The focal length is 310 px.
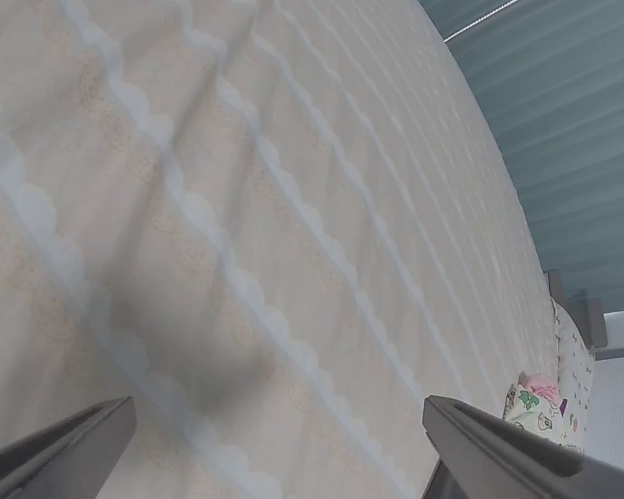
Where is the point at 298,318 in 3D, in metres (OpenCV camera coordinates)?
(-0.008, 0.044, 0.200)

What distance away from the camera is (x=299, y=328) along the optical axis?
199mm

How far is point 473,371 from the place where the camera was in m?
0.403

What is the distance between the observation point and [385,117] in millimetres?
369

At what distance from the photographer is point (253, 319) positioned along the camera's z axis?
176mm

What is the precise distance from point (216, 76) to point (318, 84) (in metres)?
0.119

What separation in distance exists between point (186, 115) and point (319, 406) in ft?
0.669

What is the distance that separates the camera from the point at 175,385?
0.134 metres

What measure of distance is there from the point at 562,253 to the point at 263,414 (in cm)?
190.2

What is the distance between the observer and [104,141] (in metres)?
0.134

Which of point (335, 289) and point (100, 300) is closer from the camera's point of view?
point (100, 300)

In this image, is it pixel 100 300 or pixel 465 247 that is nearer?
pixel 100 300

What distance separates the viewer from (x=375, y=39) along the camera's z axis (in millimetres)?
436

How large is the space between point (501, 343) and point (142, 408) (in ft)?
1.945

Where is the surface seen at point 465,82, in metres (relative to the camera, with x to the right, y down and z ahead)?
(0.531, -0.563, 0.951)

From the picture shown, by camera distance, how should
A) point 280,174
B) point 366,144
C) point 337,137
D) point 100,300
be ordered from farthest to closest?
1. point 366,144
2. point 337,137
3. point 280,174
4. point 100,300

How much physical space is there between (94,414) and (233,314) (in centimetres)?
10.3

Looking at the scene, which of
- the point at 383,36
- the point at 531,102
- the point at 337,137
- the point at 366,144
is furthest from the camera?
the point at 531,102

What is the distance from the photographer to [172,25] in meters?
0.177

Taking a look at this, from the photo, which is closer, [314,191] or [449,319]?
[314,191]

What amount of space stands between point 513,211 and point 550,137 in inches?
24.72

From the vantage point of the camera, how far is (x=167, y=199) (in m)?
0.154

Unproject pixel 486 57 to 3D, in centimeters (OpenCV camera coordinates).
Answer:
(76.5, -81.4, 114.3)
